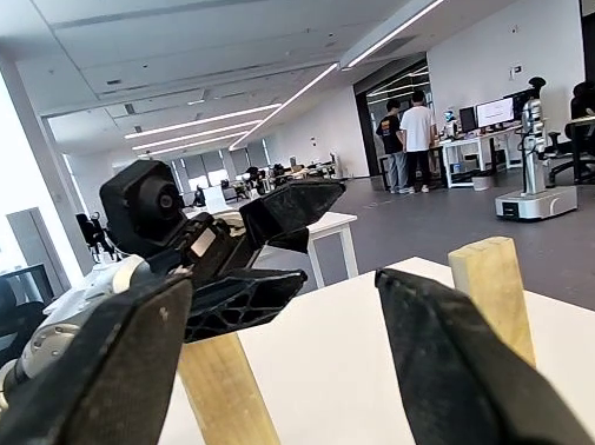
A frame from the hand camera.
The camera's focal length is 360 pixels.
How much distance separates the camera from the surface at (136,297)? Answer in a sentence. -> From where the picture was taken, the surface at (136,297) is about 7.4 centimeters away.
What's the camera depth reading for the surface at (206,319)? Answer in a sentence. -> The distance from the camera to the surface at (206,319) comes out to 15.8 centimeters.
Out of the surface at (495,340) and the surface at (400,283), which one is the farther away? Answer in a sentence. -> Of the surface at (495,340) and the surface at (400,283), the more remote from the camera is the surface at (400,283).
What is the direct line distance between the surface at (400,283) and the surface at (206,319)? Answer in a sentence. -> The vector from the surface at (400,283) to the surface at (206,319) has a length of 10.1 centimeters.
